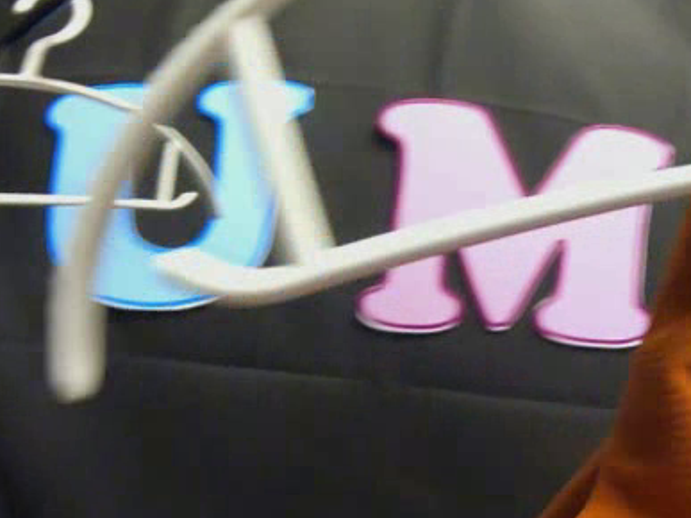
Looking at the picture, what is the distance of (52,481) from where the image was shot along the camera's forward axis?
0.65 m

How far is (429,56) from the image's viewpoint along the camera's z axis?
0.65 m

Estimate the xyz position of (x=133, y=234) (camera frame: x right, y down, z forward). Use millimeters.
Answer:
(-245, -41, 631)

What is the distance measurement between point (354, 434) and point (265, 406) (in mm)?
111

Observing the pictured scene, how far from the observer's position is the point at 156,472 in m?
0.64

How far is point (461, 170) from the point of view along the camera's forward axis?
24.83 inches

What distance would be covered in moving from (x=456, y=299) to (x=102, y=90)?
1.749 ft

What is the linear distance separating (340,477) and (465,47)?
60.6 cm

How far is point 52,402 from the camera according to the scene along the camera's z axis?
65.1 centimetres

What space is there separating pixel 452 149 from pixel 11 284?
0.57 meters

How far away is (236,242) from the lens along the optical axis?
2.060ft

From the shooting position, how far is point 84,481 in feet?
2.12

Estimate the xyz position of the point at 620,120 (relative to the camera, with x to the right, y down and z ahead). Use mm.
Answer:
(323, -209, 631)

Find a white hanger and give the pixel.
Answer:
(457, 233)

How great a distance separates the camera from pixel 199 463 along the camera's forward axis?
0.64 metres
